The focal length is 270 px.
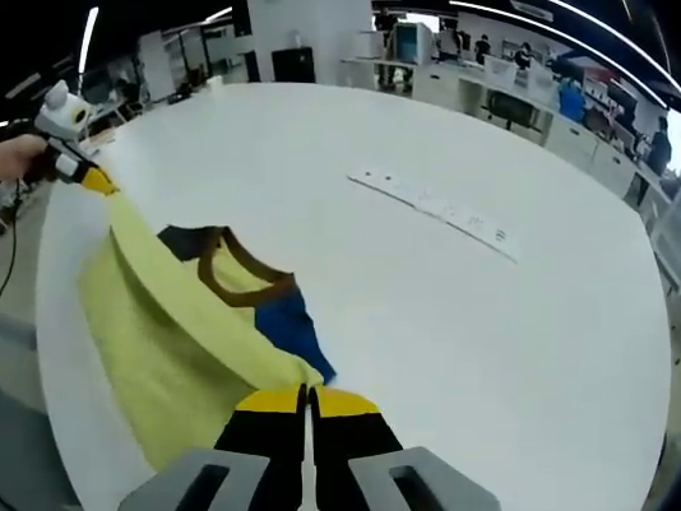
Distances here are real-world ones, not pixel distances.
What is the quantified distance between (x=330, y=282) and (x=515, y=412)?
23.1cm

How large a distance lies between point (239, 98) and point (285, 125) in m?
0.529

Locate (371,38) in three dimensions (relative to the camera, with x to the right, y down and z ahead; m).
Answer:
(0.351, -1.951, 1.850)

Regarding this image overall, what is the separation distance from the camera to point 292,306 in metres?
0.250

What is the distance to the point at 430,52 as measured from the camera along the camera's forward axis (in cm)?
173.3

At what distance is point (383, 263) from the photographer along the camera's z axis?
11.83 inches

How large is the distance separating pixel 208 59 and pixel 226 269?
6.798 metres

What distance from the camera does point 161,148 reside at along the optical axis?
0.624 m

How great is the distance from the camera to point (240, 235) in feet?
1.107

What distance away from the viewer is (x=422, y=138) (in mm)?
559

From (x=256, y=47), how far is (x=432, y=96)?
86.03 inches

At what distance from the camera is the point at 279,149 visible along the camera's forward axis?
1.699 feet

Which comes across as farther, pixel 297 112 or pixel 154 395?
pixel 297 112

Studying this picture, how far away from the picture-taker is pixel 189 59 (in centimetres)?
430.0

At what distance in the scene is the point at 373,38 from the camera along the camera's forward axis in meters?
1.851

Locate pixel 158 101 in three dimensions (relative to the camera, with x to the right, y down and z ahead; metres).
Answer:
(-4.057, -3.702, 4.469)

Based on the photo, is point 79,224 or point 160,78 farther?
point 160,78

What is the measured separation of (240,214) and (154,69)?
6.734m

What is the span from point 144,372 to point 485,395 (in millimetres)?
317

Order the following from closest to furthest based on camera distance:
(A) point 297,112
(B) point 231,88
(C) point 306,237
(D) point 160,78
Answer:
(C) point 306,237, (A) point 297,112, (B) point 231,88, (D) point 160,78

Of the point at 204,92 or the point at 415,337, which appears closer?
the point at 415,337

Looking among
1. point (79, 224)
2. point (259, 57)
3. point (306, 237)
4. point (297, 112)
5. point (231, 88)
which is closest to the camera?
point (306, 237)

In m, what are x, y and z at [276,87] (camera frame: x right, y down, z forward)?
(-0.272, -0.782, 1.048)
